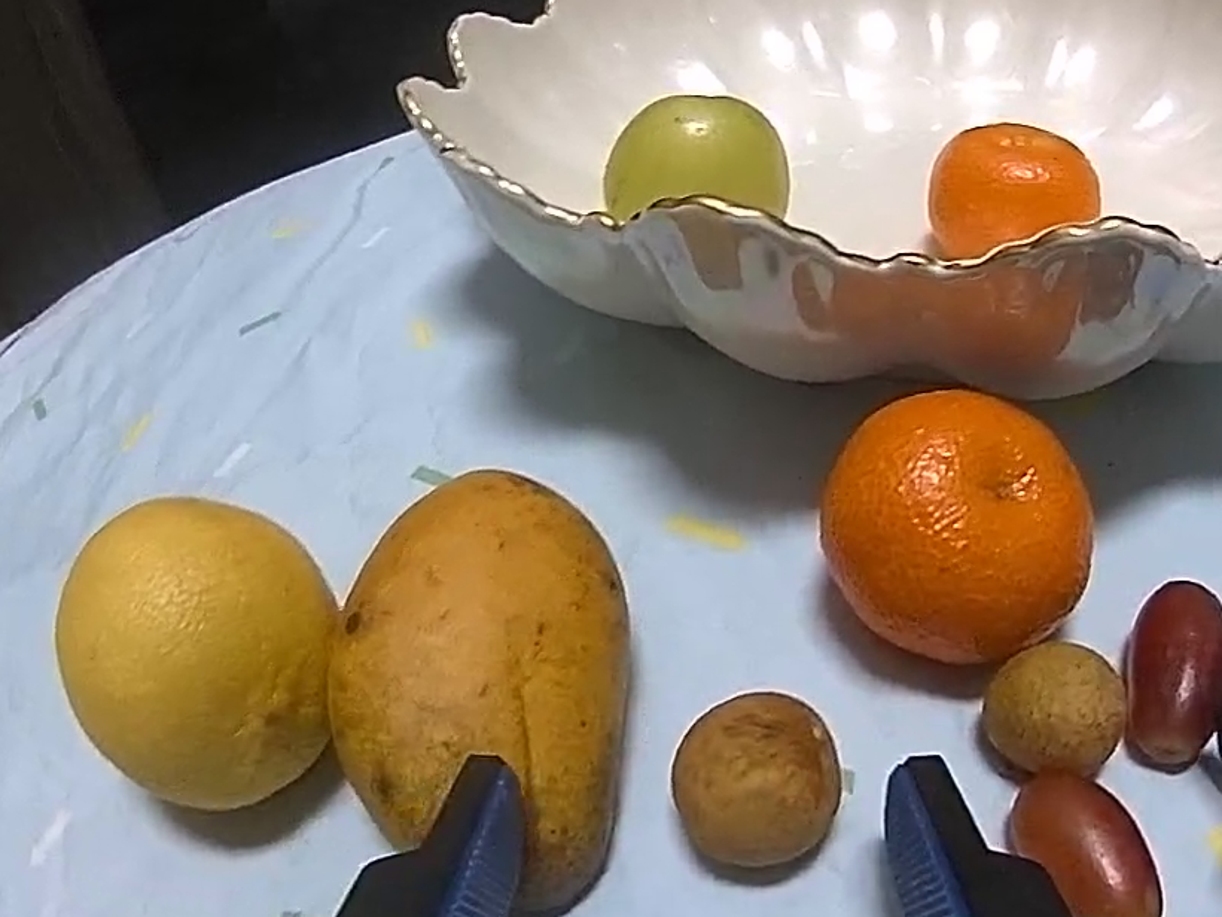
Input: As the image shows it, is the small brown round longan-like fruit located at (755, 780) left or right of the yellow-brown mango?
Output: right
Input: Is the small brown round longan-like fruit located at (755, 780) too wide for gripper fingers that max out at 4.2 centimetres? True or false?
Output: false
